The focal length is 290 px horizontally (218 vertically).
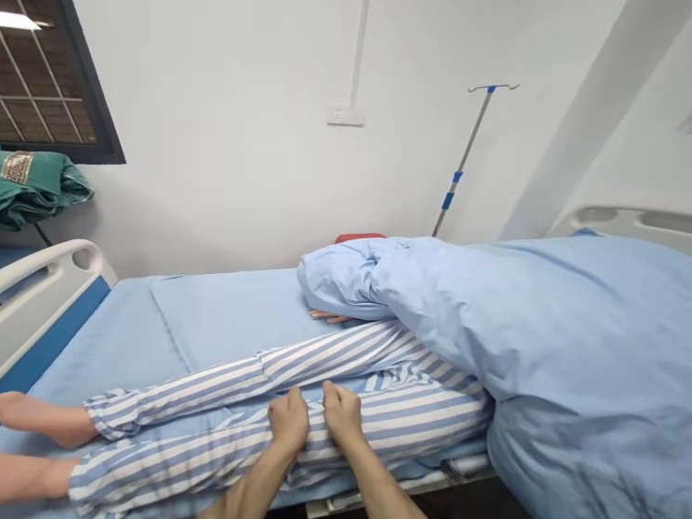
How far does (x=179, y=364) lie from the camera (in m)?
0.63

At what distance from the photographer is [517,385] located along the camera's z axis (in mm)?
427

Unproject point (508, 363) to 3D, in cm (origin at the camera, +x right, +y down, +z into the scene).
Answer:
(23.4, 20.4, 45.1)

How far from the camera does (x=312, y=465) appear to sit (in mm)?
413

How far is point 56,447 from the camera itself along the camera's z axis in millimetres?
416

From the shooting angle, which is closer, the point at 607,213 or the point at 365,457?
the point at 365,457

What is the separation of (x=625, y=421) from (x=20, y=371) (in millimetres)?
1034

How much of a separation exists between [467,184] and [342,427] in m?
1.54

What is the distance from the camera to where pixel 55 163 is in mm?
981

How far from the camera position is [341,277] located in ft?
2.54

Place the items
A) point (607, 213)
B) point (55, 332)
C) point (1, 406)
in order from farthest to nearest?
1. point (607, 213)
2. point (55, 332)
3. point (1, 406)

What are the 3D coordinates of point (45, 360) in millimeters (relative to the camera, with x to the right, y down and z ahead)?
(-721, 318, 572)

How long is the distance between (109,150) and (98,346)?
109.7 cm

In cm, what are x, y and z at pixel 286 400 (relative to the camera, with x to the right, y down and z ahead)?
(-9.4, 29.1, 42.3)

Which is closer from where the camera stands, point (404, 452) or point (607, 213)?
point (404, 452)

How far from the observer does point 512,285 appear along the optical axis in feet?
1.86

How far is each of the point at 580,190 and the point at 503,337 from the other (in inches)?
57.94

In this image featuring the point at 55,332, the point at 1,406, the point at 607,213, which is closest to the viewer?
the point at 1,406

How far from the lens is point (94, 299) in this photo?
2.636 feet

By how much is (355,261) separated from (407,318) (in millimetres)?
252

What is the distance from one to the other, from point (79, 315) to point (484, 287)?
3.417 feet

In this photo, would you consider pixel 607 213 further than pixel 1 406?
Yes

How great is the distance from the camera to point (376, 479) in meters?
0.35
